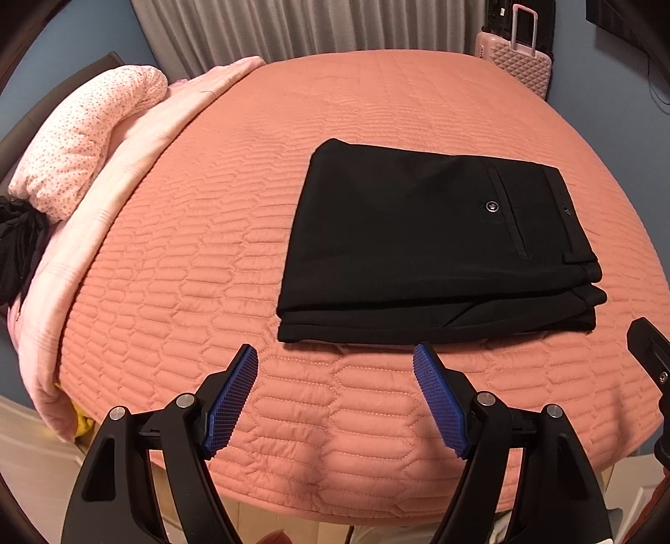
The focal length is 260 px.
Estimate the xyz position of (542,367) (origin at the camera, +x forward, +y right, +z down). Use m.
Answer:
(0.156, 0.168, 0.068)

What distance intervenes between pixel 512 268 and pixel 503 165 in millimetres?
158

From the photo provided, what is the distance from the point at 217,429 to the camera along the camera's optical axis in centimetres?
6.7

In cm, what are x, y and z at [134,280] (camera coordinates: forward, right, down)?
(26.9, -27.1, -0.5)

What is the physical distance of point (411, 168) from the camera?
0.850 ft

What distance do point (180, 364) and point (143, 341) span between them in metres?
0.067

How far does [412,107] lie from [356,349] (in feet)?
1.472

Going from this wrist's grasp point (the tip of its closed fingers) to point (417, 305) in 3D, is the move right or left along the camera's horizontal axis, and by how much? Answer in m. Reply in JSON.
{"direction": "right", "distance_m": 0.057}

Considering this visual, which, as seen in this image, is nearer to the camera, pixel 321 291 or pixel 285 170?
pixel 321 291

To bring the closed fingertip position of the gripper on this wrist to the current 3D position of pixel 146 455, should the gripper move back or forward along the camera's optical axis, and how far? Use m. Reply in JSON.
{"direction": "back", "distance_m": 0.073}

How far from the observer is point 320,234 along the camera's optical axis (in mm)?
224

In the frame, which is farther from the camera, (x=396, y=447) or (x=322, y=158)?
(x=322, y=158)

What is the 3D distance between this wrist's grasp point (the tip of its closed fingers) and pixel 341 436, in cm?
8.0

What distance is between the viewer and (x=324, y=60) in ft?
2.299

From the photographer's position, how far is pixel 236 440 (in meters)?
0.167

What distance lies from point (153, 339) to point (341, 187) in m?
0.255

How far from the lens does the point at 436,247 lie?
0.200m

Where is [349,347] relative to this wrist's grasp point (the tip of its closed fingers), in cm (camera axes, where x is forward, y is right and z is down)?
(6.5, 0.9, 1.4)

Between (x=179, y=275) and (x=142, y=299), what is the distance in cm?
6.2

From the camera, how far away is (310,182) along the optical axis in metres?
0.269

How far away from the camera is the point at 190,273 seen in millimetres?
257

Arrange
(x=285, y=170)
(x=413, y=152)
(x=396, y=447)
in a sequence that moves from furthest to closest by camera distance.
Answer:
(x=285, y=170), (x=413, y=152), (x=396, y=447)

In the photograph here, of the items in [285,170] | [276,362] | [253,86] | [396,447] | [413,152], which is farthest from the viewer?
[253,86]

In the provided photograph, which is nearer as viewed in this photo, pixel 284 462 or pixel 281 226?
pixel 284 462

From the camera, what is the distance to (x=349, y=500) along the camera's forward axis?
0.136m

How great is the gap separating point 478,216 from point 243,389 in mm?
236

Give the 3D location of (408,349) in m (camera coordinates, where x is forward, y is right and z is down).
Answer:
(0.188, 0.054, 0.050)
